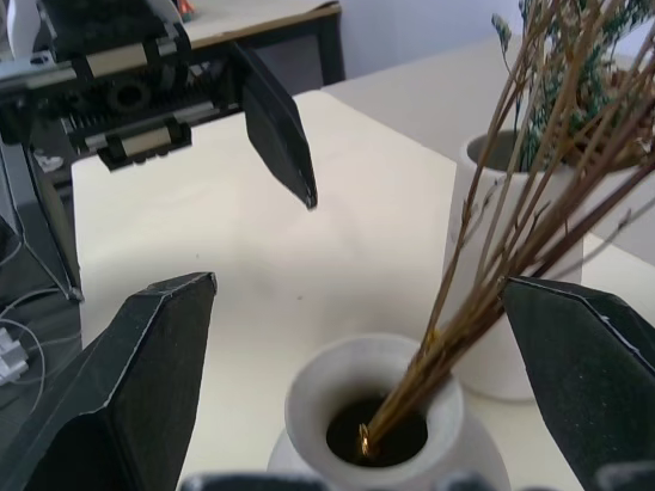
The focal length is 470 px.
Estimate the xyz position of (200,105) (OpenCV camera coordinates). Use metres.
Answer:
(-0.052, -0.057, 0.191)

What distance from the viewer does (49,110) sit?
0.546ft

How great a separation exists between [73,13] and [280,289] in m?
0.247

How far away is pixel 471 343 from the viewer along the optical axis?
12.9 centimetres

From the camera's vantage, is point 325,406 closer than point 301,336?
Yes

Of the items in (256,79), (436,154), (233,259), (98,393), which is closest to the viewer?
(98,393)

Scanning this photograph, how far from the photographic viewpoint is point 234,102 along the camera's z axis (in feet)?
0.624

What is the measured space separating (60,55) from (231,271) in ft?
0.855

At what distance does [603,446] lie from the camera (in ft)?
0.242

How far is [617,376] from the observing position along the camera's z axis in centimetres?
7.0

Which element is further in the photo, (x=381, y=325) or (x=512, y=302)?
(x=381, y=325)

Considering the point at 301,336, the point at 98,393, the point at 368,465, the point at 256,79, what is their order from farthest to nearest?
the point at 301,336 > the point at 256,79 > the point at 368,465 > the point at 98,393

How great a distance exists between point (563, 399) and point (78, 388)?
78mm

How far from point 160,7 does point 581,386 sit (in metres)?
0.178

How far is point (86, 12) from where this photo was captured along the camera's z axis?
0.157 m

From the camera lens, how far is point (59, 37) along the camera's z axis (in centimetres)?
15.0

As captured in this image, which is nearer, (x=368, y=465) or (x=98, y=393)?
(x=98, y=393)

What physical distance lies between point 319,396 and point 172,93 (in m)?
0.131

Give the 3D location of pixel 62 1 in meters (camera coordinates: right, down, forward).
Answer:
(-0.091, -0.084, 0.158)

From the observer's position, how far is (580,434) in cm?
7.9

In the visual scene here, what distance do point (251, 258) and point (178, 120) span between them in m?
0.229

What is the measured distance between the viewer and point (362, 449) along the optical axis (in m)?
0.134

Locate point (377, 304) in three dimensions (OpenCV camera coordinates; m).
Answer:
(0.036, 0.043, 0.345)
